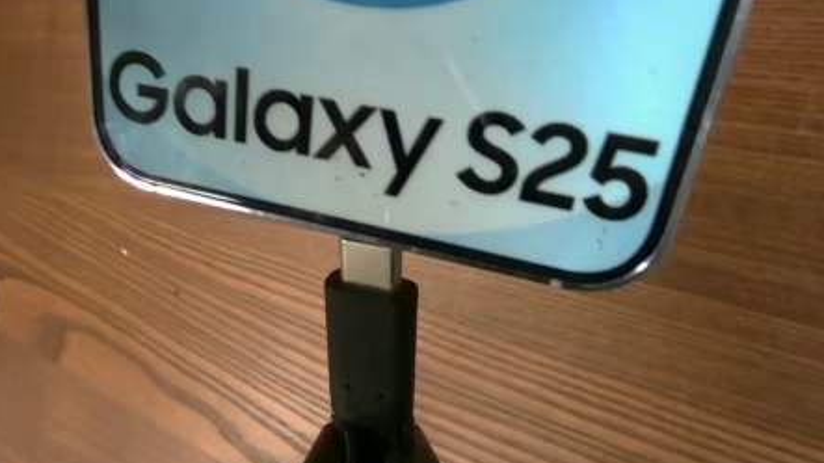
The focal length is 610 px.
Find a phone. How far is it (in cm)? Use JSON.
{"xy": [410, 71], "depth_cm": 6.1}
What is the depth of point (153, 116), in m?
0.073
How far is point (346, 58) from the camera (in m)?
0.063
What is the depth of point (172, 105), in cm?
7.2
